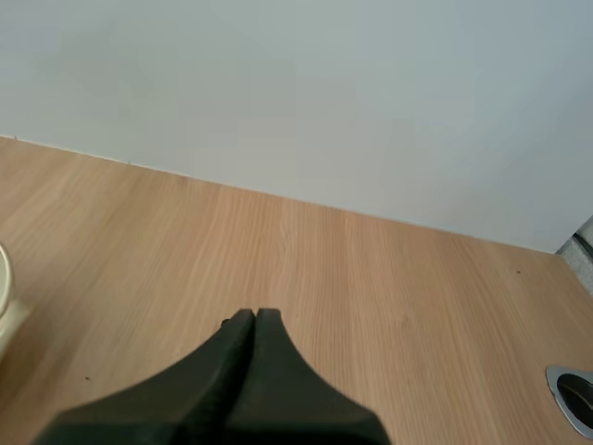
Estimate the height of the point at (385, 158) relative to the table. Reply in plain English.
Its height is 88 millimetres.

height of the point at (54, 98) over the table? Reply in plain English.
It's 71 millimetres up.

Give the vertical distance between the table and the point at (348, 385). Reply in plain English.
Its height is 0 millimetres.

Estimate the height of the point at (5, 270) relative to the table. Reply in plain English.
It's 73 millimetres up.

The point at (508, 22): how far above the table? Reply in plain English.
Its height is 251 millimetres.

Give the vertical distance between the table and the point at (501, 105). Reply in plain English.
Its height is 180 millimetres.

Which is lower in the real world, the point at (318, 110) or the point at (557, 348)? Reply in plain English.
The point at (557, 348) is lower.

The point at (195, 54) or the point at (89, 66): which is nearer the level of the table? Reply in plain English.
It's the point at (89, 66).

